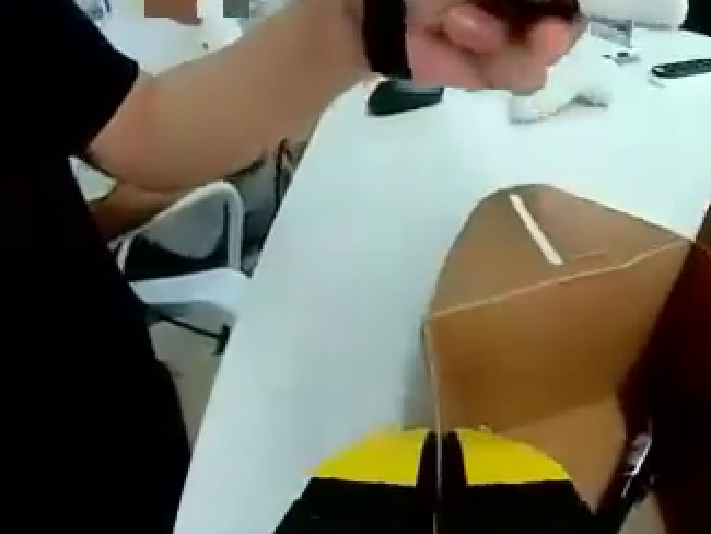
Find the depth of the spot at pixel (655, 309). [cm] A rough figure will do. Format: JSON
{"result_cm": 14}
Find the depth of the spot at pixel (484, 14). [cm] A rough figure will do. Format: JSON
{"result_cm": 15}
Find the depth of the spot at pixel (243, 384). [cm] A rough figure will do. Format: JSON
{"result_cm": 26}
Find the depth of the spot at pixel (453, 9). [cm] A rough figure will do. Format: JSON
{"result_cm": 16}
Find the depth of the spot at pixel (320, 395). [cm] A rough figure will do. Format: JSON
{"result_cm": 24}
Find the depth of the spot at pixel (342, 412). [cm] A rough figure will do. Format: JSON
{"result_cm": 22}
